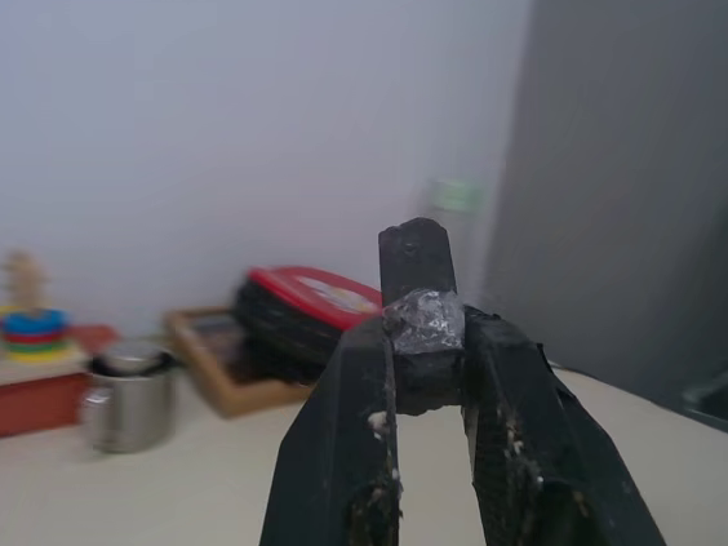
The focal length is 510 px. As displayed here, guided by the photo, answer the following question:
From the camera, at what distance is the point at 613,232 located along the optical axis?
860 millimetres

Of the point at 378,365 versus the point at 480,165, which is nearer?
the point at 378,365

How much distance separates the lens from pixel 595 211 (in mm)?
871

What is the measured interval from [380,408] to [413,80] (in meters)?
0.798

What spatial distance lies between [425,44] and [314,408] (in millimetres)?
820

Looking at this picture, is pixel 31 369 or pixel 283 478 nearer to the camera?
pixel 283 478

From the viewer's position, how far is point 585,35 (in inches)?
33.36

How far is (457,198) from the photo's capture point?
0.863 m

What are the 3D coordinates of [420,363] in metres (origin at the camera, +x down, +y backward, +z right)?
(0.016, -0.088, 0.010)

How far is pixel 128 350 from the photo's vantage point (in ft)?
1.499

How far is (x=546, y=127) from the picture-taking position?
90.5cm

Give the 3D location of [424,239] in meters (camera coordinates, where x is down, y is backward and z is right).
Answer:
(-0.007, -0.107, 0.013)

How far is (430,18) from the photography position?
78.8 cm

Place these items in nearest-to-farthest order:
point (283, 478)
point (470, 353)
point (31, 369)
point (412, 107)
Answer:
point (283, 478)
point (470, 353)
point (31, 369)
point (412, 107)

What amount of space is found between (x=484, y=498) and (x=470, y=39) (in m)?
0.886

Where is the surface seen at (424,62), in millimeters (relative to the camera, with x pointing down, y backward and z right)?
(-329, -799, 94)

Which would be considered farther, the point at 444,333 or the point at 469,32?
the point at 469,32

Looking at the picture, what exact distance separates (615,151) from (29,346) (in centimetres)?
85.9

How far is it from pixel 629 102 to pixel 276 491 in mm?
938

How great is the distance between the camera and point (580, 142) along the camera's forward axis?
87.0 cm

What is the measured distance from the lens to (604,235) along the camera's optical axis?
2.846 ft

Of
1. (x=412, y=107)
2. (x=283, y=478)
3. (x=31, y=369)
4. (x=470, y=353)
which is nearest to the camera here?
(x=283, y=478)

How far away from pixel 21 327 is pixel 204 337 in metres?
0.186
